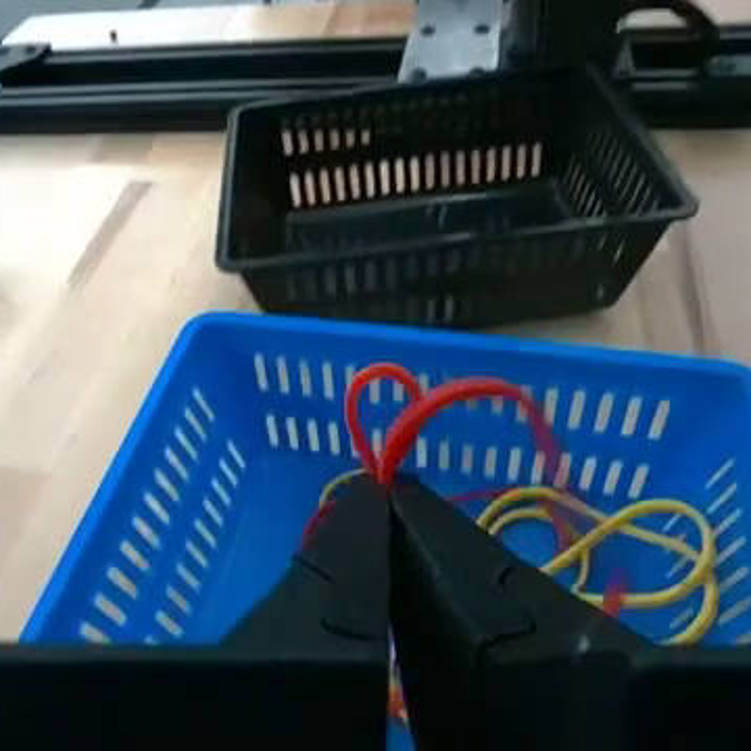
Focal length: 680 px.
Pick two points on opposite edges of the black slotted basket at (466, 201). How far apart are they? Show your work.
True span ≈ 15.2 cm
Edges: (220, 231), (678, 178)
Apparent span = √((678 − 220)² + (231 − 178)²) = 461 px
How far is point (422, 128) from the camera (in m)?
0.297
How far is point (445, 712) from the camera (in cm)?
7.1
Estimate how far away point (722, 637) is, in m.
0.146
